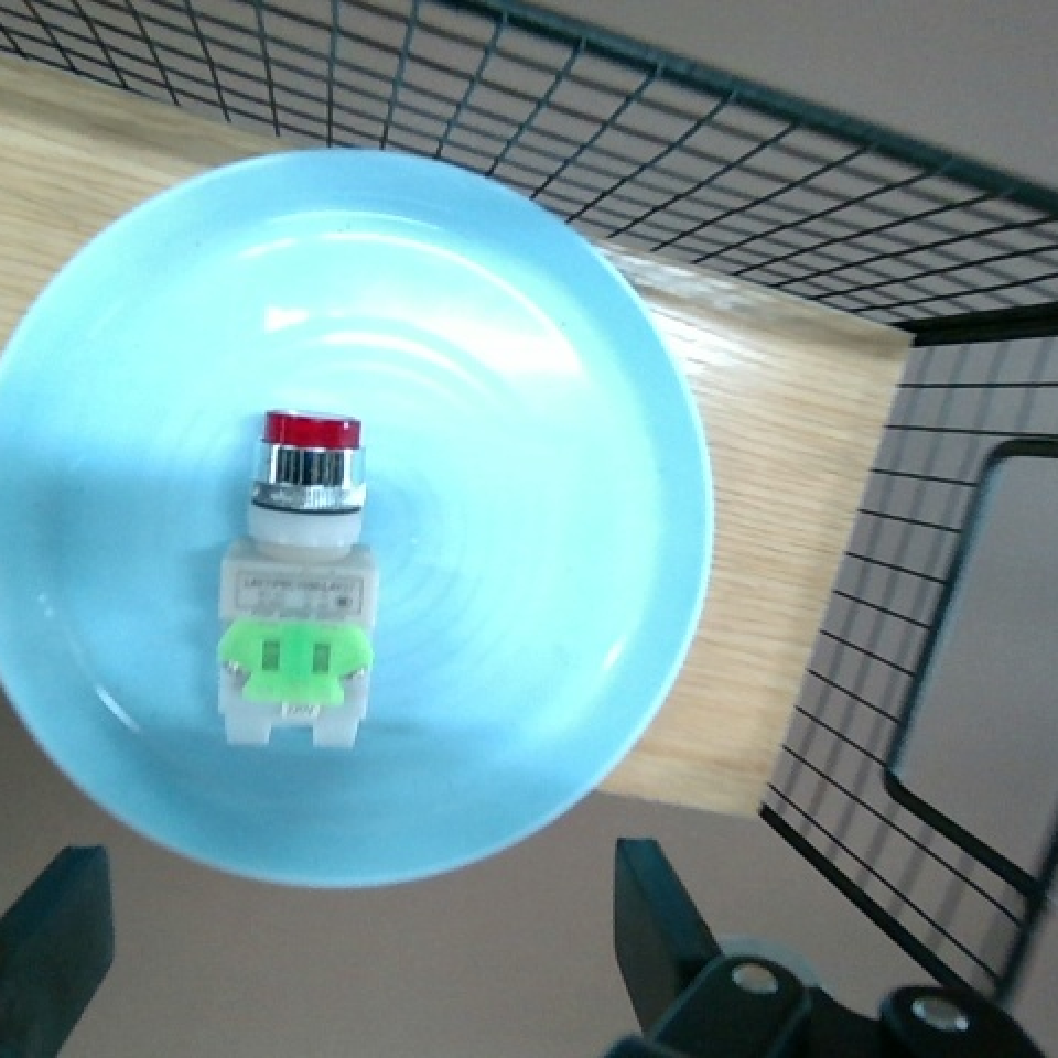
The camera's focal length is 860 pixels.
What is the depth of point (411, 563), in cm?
24.2
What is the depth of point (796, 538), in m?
0.26
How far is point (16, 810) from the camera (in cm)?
39.9
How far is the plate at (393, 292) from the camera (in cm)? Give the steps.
Physical size ≈ 18.9 cm
Edges: (338, 150), (338, 884)
Size in the image = 884 − 150 = 734 px
Distance = focal length × physical size / size in the image = 860 × 18.9 / 734 = 22.1 cm
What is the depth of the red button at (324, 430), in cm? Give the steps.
Physical size ≈ 2.3 cm
Edges: (266, 426), (360, 434)
Size in the image = √((360 − 266)² + (434 − 426)²) = 94 px
Distance = focal length × physical size / size in the image = 860 × 2.3 / 94 = 21.0 cm
